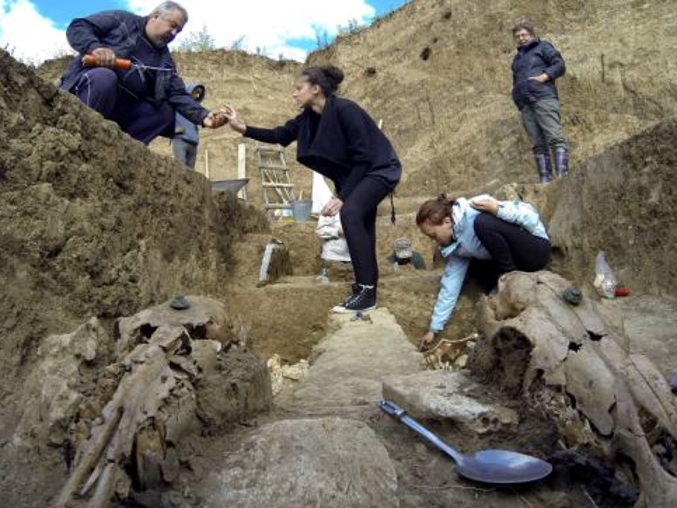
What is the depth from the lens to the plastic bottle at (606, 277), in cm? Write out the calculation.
Edges: (604, 252), (600, 295)
Actual size across the view: about 33.6 cm
Apparent size = sqrt((604 - 600)^2 + (295 - 252)^2) = 43 px
Focal length: about 590 px
Depth = focal length * actual size / apparent size = 590 * 33.6 / 43 = 461.0 cm
